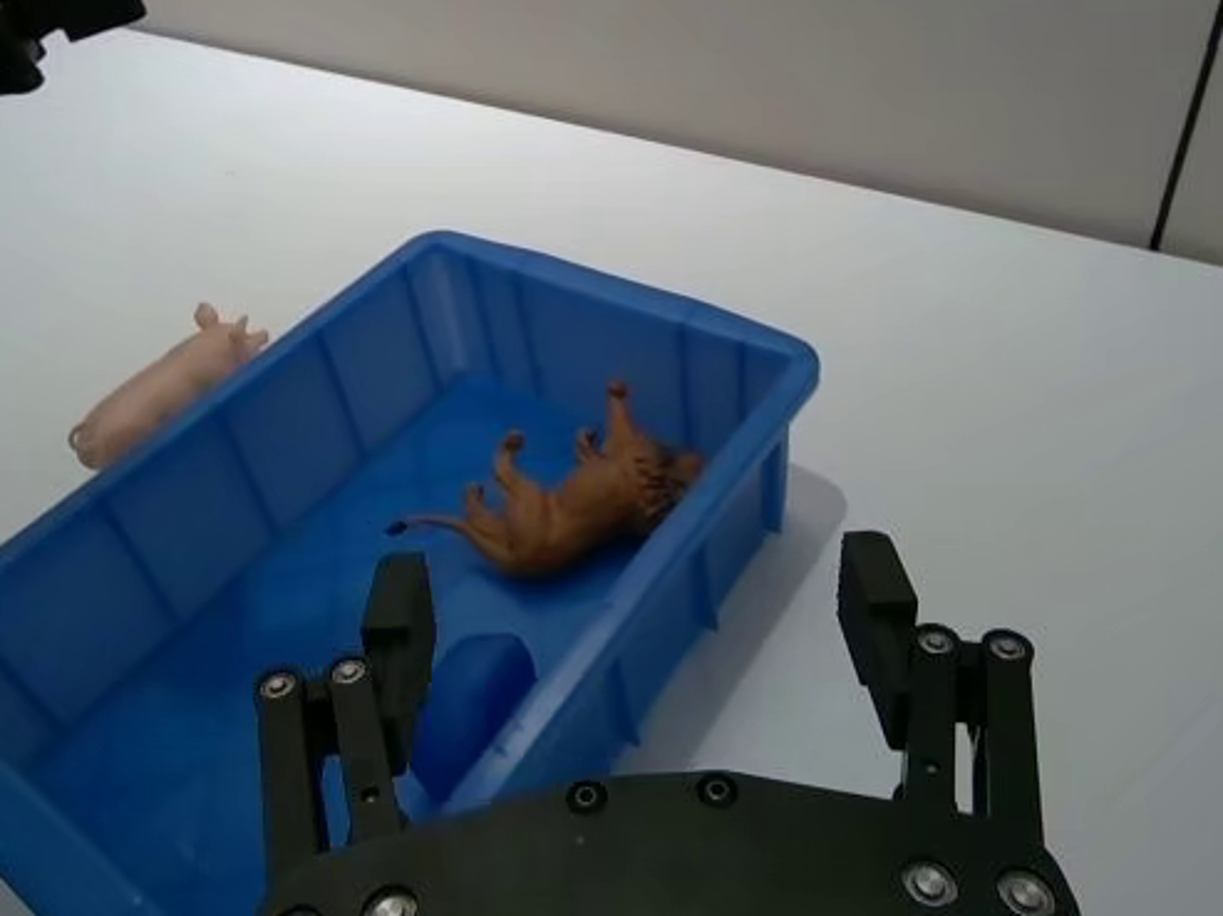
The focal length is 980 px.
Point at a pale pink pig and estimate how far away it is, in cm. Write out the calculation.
Pixel: (160, 388)
Edges: (74, 448), (244, 315)
Size in the image = √((244 - 74)² + (448 - 315)²) = 216 px
Physical size ≈ 8.4 cm
Depth = focal length × physical size / size in the image = 980 × 8.4 / 216 = 38.1 cm
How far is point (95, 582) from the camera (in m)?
0.309
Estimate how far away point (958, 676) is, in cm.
14.7
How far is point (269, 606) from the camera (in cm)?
34.8
